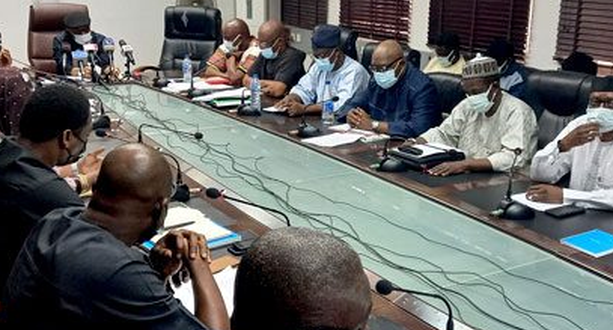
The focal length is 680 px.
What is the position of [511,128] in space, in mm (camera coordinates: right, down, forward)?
(933, -165, 3030)

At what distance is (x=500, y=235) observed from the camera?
2.12m

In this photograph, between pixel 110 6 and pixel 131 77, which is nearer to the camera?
pixel 131 77

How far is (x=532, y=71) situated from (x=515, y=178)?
0.92 meters

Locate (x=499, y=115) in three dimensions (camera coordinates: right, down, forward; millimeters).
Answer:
(900, -232, 3109)

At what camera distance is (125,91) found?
4.78m

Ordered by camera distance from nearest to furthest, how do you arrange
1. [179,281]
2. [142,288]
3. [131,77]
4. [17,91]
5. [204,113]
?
[142,288] → [179,281] → [17,91] → [204,113] → [131,77]

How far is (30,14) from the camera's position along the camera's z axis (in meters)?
5.81

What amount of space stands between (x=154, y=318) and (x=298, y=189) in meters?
1.47

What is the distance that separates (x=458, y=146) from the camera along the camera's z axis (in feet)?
10.8

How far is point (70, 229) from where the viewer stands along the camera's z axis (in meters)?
1.26

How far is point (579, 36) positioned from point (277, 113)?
82.6 inches

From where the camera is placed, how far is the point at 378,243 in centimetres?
214

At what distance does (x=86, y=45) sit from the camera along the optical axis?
4.96m

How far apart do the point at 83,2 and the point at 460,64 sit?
3883mm

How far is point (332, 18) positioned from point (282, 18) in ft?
2.97

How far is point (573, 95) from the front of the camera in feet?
9.92

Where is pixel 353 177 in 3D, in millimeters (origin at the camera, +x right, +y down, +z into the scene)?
(193, 49, 2782)

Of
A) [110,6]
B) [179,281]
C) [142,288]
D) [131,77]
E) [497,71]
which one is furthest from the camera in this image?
[110,6]

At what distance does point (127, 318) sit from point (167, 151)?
6.65 ft

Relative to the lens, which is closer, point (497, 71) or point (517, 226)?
point (517, 226)

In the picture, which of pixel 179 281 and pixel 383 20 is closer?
pixel 179 281

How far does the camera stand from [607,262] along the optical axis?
6.09ft
